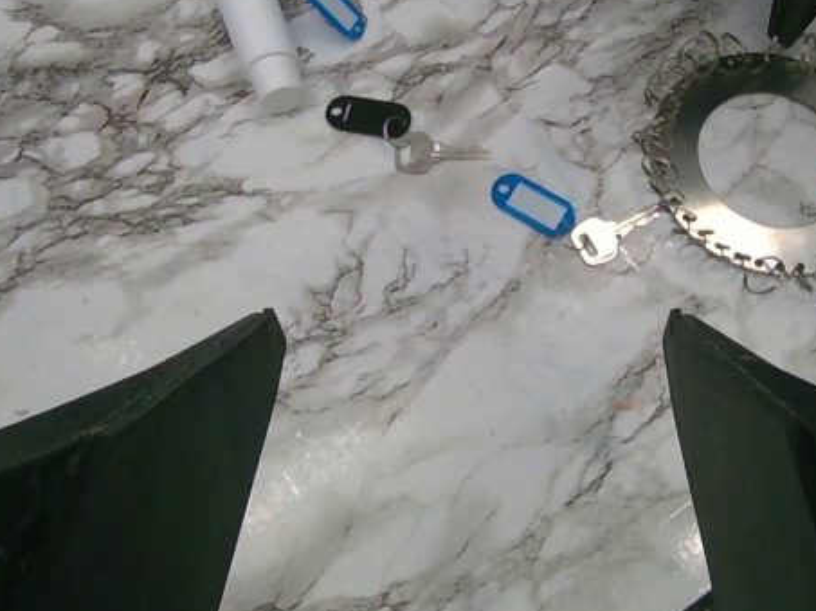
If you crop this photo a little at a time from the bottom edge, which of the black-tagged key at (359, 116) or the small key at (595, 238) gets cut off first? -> The small key
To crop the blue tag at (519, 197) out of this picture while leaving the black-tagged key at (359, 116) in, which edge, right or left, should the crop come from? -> Right
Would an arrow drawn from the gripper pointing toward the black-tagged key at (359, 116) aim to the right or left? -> Left
